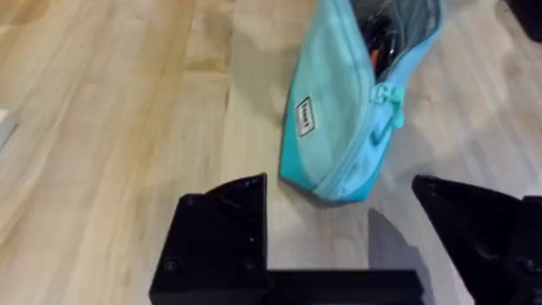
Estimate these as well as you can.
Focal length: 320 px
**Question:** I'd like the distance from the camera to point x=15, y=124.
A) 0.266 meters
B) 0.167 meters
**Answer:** A

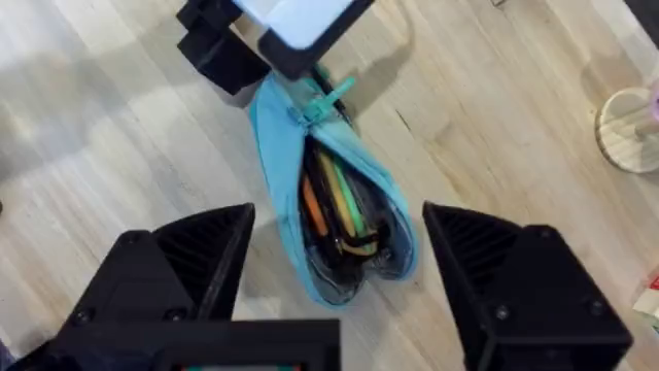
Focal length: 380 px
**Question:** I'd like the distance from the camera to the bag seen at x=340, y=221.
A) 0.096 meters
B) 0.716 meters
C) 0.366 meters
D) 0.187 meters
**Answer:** C

